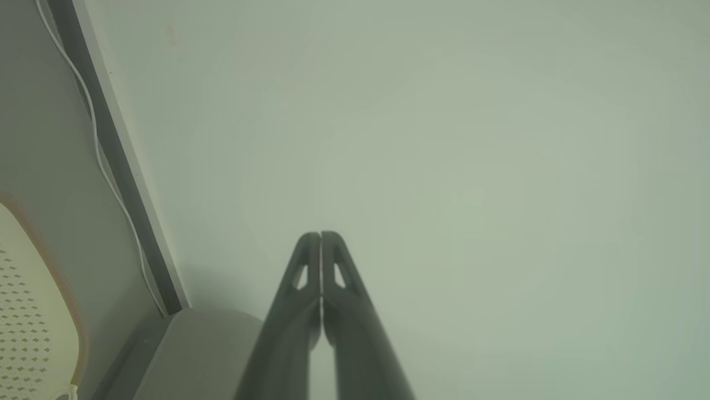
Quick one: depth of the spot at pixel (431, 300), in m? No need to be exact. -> 0.91 m
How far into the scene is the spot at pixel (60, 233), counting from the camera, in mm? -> 581 mm
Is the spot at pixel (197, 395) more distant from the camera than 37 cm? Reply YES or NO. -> YES
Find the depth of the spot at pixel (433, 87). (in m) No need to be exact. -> 0.68 m
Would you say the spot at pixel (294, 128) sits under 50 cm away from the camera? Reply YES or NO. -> NO
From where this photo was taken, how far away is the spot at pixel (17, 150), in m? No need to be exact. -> 0.50 m
